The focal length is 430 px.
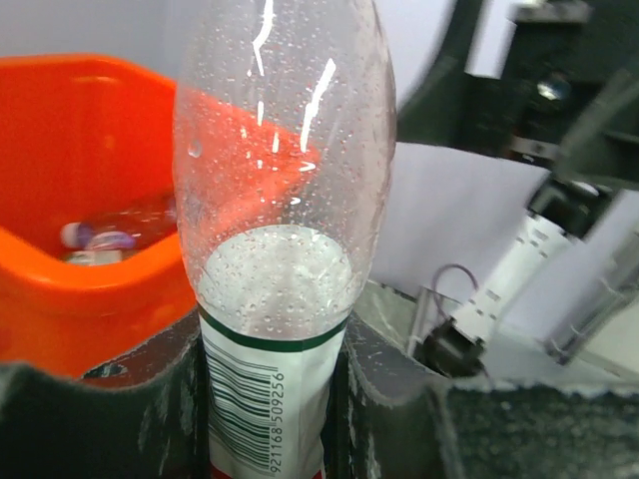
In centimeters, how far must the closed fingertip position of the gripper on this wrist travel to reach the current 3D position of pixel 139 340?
16.9

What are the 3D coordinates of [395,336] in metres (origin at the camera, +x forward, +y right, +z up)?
(0.815, 0.143, -0.183)

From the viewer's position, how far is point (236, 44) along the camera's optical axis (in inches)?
2.90

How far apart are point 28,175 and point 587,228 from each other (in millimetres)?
653

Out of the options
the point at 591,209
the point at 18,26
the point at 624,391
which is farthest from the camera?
the point at 18,26

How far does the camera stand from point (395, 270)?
0.956 meters

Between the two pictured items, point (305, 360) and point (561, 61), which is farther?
point (561, 61)

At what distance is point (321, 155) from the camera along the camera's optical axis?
0.078 m

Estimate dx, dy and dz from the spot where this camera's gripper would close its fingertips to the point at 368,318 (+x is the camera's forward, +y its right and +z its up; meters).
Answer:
(0.681, 0.107, -0.134)

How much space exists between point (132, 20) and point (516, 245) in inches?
30.72

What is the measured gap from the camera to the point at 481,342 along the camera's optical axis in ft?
2.020

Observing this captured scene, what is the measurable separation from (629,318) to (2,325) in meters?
1.078

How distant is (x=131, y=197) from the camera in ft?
1.745

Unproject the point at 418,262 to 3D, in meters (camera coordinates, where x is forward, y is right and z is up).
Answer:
(0.929, 0.210, -0.050)

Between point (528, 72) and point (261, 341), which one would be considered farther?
point (528, 72)

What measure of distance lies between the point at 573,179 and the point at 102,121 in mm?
478

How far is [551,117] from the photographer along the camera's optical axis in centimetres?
27.4

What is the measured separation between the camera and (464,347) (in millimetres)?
617

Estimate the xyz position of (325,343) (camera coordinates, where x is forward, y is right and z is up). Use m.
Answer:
(0.084, 0.001, -0.020)

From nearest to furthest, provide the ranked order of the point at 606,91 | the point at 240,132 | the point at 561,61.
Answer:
the point at 240,132, the point at 606,91, the point at 561,61

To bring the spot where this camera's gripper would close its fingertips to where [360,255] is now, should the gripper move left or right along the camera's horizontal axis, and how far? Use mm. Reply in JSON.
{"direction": "right", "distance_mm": 21}

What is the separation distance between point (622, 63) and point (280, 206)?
0.251 meters

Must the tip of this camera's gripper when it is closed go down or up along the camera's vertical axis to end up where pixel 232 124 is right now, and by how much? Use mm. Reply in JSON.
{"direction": "up", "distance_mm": 39}

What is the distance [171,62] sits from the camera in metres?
0.908

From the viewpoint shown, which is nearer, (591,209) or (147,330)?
(147,330)

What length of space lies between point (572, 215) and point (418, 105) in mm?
402

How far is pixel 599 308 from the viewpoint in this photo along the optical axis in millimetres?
812
